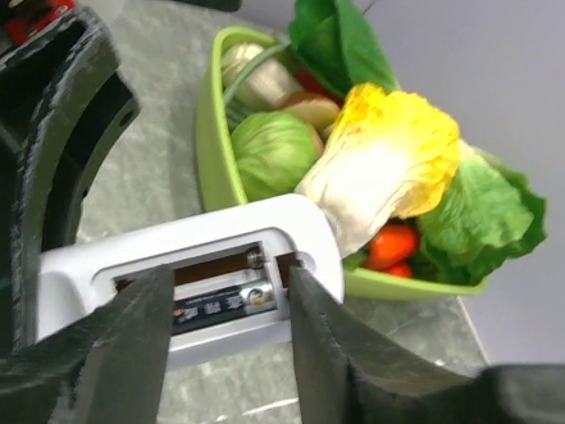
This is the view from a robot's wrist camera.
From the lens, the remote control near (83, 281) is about 14.2 centimeters away.
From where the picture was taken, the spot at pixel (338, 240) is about 39.1 centimeters away.
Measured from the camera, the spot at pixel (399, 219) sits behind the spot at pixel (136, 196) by 10.0 centimeters.
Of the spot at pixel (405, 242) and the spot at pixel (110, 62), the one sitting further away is the spot at pixel (405, 242).
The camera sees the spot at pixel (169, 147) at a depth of 48.8 centimeters.
